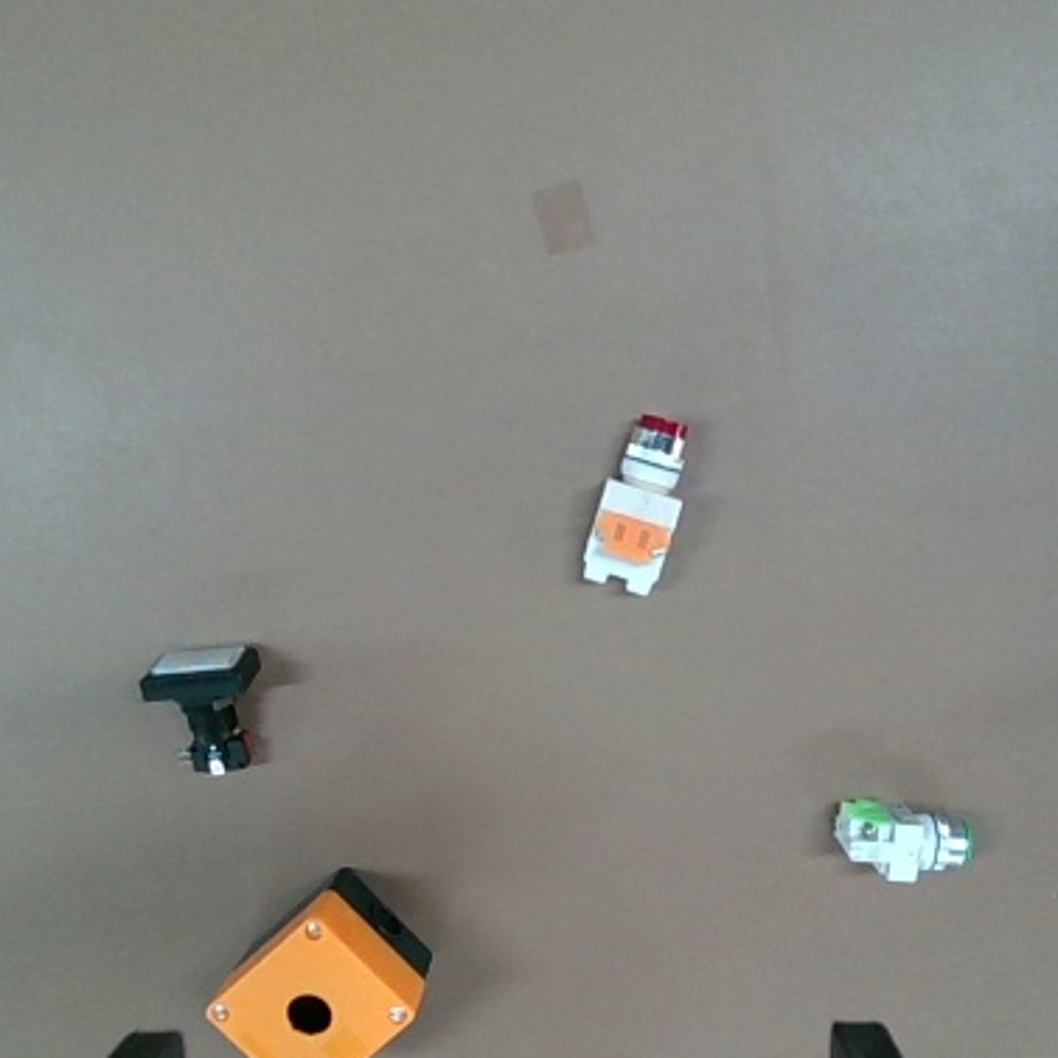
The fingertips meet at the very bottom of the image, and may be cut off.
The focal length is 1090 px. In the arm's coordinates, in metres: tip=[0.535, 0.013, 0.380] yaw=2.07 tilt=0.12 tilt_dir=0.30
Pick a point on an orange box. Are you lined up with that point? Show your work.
Orange box: at (329, 986)
Where the gripper would land: (580, 609)
Offset right in the picture ≈ -0.120 m
Offset up in the picture ≈ -0.168 m
Picture right, in the arm's axes = (cos(yaw), sin(yaw)) = (cos(2.07), sin(2.07)) = (-0.479, 0.878)
Picture up, in the arm's axes = (-sin(yaw), cos(yaw)) = (-0.878, -0.479)
Move = offset right × picture right + offset up × picture up = -0.120 × (-0.479, 0.878) + (-0.168) × (-0.878, -0.479) = (0.205, -0.025) m
New position = tip + move = (0.535, 0.013) + (0.205, -0.025) = (0.740, -0.012) m
Distance to move = √(0.205² + (-0.025)²) = 0.207 m
Lined up (within 0.02 m)? 0.207 ≥ 0.02, so no
